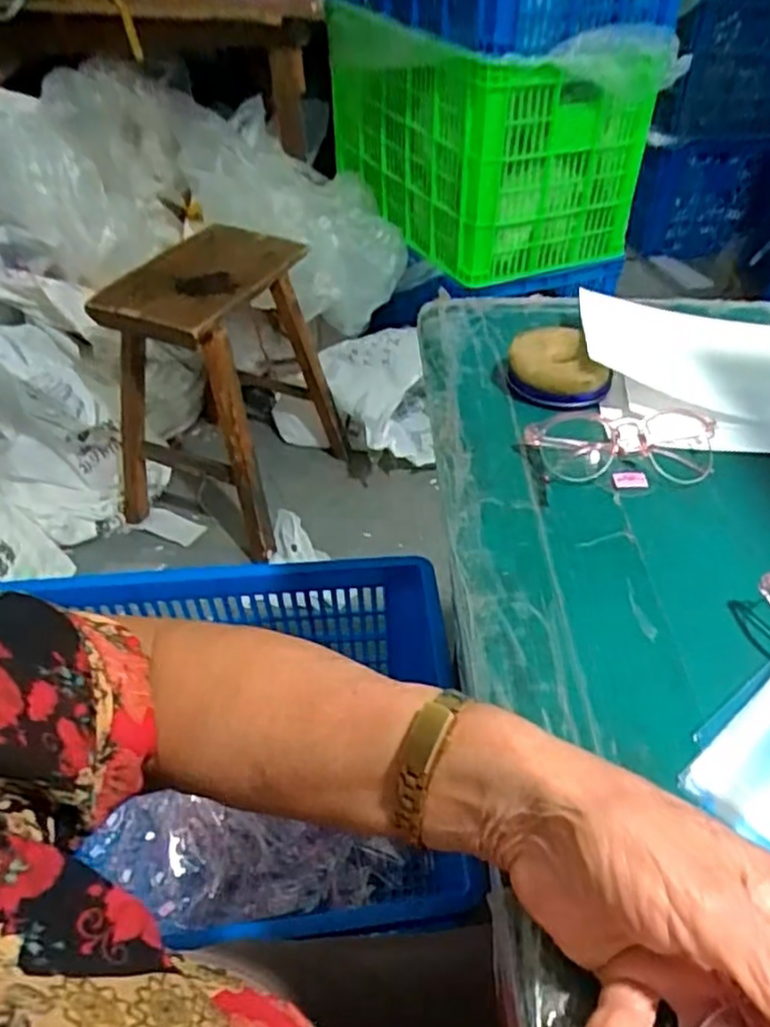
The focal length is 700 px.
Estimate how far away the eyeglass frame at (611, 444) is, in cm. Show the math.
Opposite edges: (522, 449), (712, 449)
Actual size ≈ 12.0 cm
Size in the image = 712 - 522 = 190 px
Depth = focal length * actual size / size in the image = 700 * 12.0 / 190 = 44.2 cm
